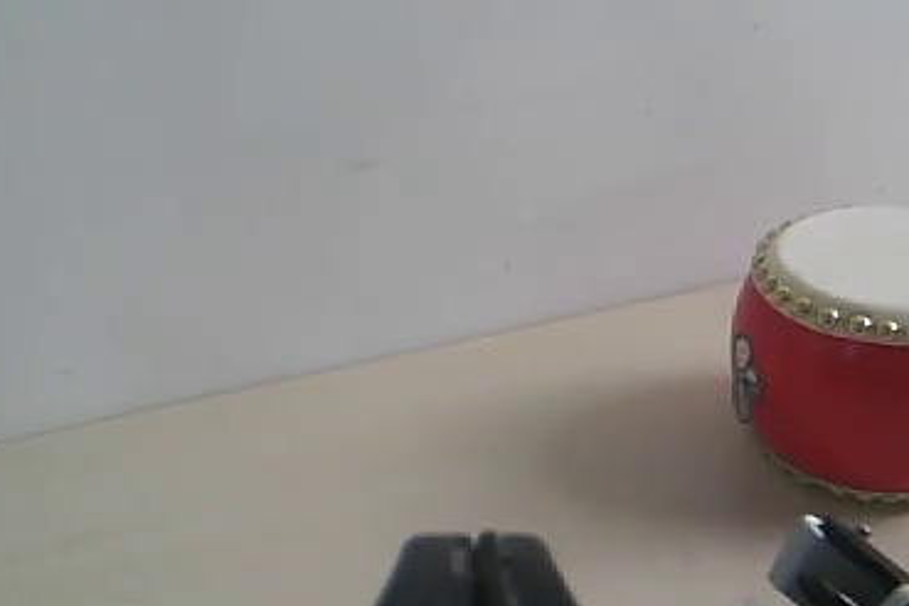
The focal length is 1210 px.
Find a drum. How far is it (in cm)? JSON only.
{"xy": [885, 319], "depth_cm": 53.4}
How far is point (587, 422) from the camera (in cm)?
65.4
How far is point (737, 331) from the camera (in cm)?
59.2
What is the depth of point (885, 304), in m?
0.537
